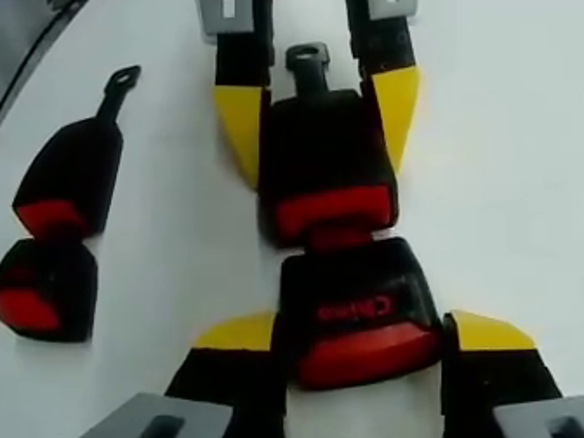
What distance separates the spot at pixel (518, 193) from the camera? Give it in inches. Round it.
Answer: 6
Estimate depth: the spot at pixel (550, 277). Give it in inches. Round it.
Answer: 5
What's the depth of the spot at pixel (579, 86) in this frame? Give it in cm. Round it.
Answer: 18
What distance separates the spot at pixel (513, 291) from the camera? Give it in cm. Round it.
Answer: 12
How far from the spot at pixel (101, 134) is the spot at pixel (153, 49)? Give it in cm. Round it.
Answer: 13
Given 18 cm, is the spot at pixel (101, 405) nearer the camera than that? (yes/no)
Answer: Yes
